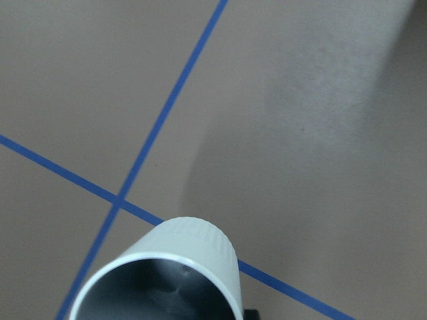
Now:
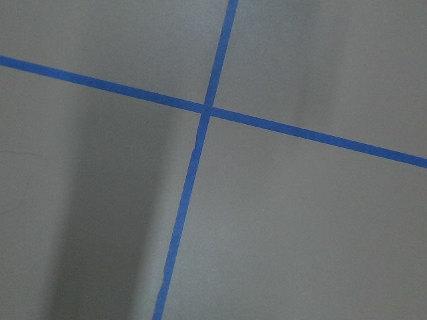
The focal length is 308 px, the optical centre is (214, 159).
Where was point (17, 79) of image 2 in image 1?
[294, 309]
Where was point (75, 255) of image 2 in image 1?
out of view
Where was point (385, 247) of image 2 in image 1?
out of view
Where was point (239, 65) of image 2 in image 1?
out of view
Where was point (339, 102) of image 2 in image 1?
out of view
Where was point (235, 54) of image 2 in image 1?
out of view
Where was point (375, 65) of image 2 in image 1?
out of view
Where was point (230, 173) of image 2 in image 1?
out of view
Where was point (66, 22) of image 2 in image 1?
[355, 260]
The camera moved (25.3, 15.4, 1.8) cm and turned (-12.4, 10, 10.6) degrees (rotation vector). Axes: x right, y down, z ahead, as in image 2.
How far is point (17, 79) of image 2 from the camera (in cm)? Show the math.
In image 1: (294, 309)
Lens distortion: small
With the camera's turn undone = (294, 309) rotated by (12.4, -10, -10.6) degrees = (253, 220)
Disparity in x = 253 - 17 = 236 px
Pixels from centre = 253 - 214 = 39 px
Depth = (focal length × move right - pixels from centre × move ahead) / disparity = (308 × 25.3 - 39 × 1.8) / 236 = (7792.4 - 70.2) / 236 = 7722.2 / 236 = 32.7 cm
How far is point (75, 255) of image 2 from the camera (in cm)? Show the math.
In image 1: out of view, so can't triangulate
Depth ≈ 33.5 cm
